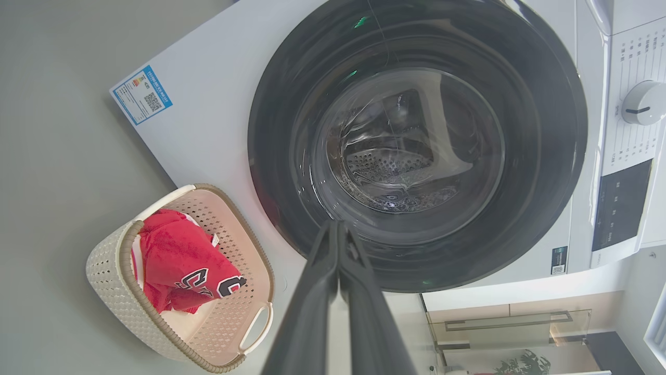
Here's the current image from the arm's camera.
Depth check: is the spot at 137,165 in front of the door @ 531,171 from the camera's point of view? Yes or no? No
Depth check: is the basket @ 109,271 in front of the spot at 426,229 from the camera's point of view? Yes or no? Yes
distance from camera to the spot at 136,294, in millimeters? Approx. 266mm
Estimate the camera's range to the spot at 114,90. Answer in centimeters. Approx. 38.9cm
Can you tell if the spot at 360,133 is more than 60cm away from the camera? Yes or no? No
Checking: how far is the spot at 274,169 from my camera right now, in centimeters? Approx. 37.6cm
